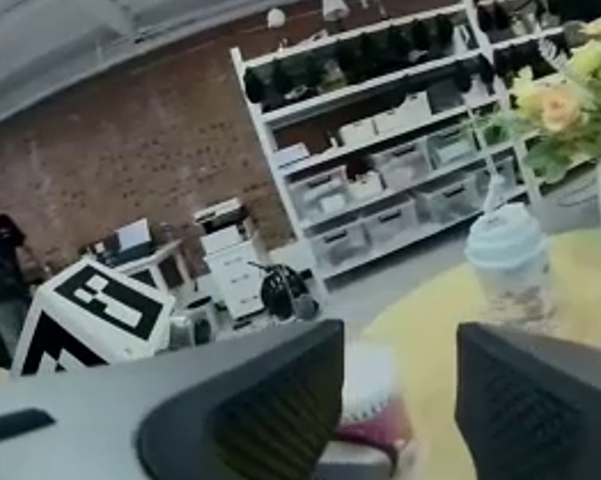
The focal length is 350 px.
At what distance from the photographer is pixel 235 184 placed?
3226 mm

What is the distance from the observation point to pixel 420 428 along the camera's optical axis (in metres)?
0.332

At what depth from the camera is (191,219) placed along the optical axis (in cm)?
331.8

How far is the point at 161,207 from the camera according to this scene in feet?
10.862

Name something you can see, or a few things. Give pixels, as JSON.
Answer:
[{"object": "container", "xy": [375, 398]}]

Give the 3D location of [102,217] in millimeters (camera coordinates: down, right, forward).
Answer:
(-155, -1925, 3354)

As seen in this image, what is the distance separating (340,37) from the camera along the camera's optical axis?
2.305 meters

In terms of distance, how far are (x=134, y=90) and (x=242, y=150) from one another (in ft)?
3.959

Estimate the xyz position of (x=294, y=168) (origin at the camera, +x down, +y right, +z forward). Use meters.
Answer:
(-0.528, -0.054, 2.610)

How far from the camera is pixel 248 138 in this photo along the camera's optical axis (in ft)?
10.277

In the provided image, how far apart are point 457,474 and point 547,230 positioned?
91.14 inches

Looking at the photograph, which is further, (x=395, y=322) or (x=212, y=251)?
(x=212, y=251)

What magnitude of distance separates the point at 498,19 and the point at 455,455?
3.160 metres

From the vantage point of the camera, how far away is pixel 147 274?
3.384 metres

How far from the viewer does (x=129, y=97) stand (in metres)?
3.113

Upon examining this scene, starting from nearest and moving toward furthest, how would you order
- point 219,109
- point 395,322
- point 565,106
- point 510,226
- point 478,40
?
point 565,106
point 510,226
point 395,322
point 478,40
point 219,109

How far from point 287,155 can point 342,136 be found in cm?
46.2
